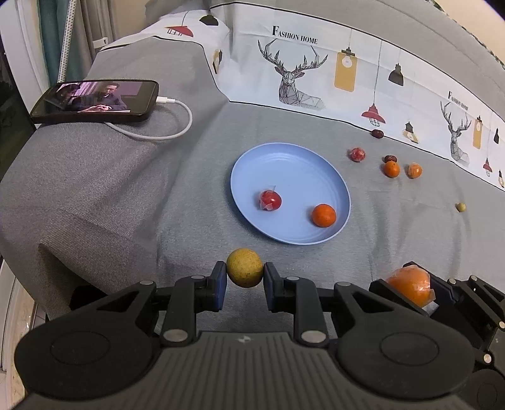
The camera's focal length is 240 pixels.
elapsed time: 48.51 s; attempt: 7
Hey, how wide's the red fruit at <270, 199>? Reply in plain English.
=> 3.4 centimeters, roughly.
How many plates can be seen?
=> There is one plate.
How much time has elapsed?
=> 48.51 s
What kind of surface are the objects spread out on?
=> They are on a surface covered with grey cloth.
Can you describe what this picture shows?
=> Black gripper jaws hold a round yellowish item over a grey cloth, with small fruit-like objects, a plate and a phone on a cable nearby.
